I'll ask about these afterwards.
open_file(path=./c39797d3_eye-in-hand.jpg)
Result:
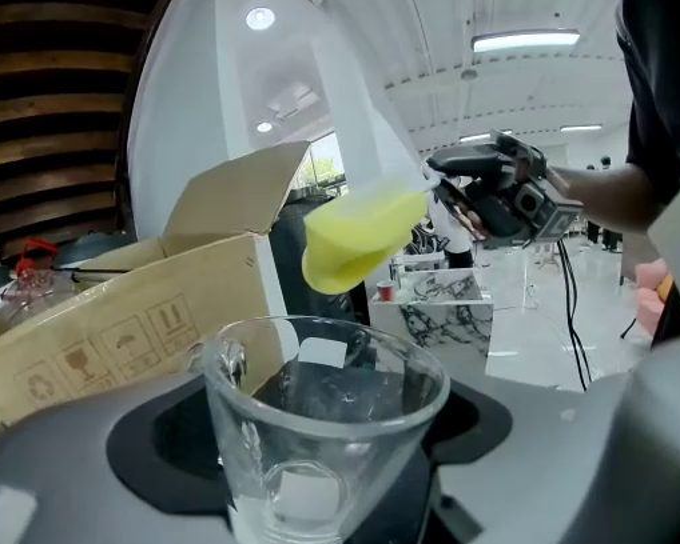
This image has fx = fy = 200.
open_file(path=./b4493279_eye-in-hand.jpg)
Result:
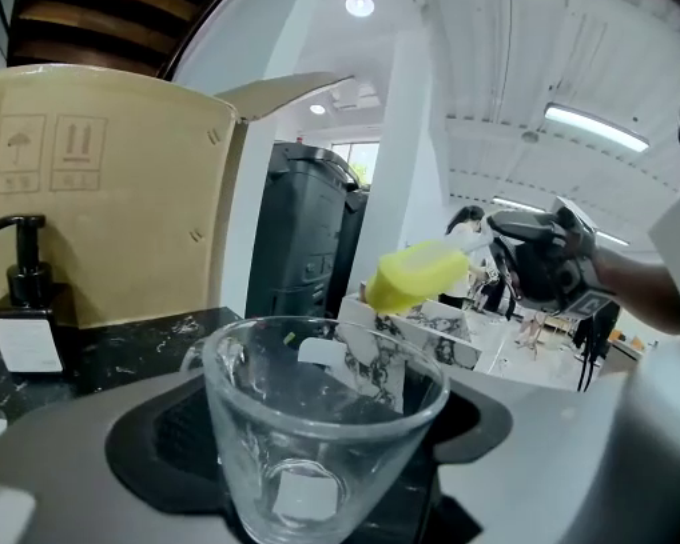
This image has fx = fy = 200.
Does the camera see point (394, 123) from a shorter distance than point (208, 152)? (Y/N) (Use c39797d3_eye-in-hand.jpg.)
N
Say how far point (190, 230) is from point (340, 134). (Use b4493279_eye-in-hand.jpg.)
roughly 599 cm
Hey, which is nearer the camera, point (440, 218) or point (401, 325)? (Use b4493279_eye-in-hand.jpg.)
point (401, 325)
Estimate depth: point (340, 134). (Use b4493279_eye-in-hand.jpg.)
roughly 489 cm
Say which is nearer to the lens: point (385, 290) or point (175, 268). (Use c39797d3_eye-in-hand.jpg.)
point (175, 268)
